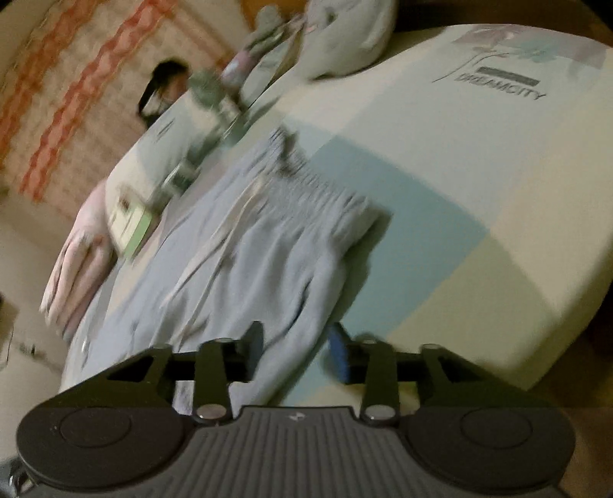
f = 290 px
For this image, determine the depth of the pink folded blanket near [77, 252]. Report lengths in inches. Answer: 38
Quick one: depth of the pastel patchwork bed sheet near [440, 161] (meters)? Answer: 0.19
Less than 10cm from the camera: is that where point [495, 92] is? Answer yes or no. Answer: no
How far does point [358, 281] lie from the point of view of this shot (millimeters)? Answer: 189
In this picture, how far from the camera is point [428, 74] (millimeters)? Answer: 261
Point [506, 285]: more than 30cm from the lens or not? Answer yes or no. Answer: no
